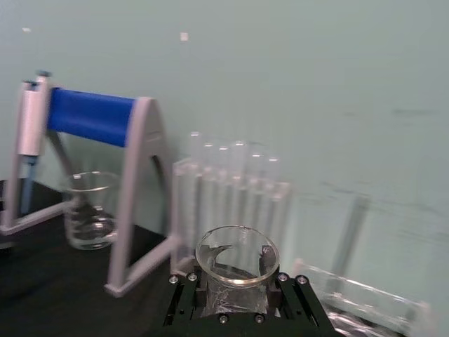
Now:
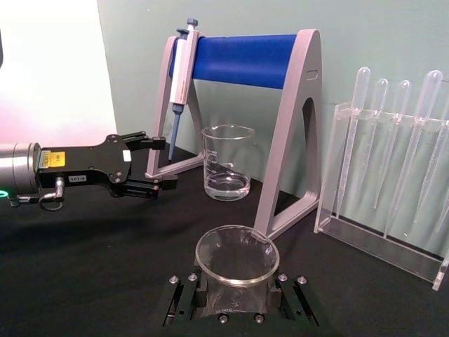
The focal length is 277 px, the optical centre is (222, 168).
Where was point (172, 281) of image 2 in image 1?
on the gripper
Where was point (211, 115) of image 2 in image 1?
[82, 158]
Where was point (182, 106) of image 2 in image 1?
[35, 157]
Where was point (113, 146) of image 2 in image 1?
out of view
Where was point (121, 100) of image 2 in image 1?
out of view
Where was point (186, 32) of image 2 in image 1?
[36, 84]
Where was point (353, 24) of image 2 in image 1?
[192, 90]
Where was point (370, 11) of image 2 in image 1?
[203, 82]
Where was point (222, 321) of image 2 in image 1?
on the gripper
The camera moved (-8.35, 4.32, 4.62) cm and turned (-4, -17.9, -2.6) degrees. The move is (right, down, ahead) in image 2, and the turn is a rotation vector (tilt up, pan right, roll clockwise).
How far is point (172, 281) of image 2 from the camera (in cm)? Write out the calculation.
Same point in image 1: it moves with the camera, so can't triangulate
Depth by eye: about 13.9 cm
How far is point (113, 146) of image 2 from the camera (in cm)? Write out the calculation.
Same point in image 1: out of view, so can't triangulate
Depth by eye: about 34.2 cm
